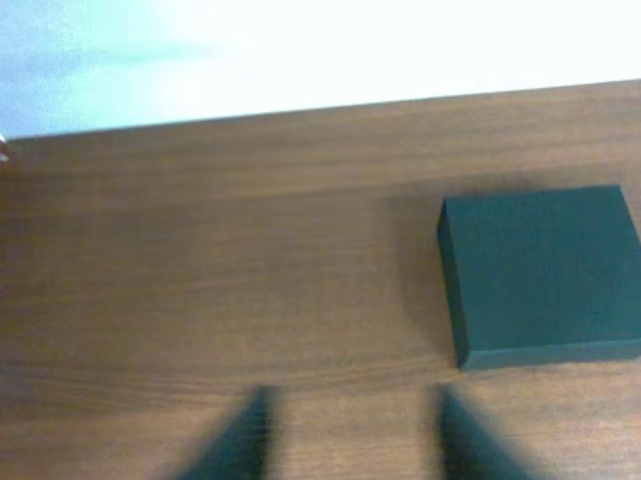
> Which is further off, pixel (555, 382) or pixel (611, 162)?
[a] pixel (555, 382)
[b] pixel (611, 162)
[b] pixel (611, 162)
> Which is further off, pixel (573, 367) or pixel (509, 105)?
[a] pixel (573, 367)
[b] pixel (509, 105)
[b] pixel (509, 105)
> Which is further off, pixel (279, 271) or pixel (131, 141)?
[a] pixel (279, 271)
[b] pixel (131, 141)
[b] pixel (131, 141)
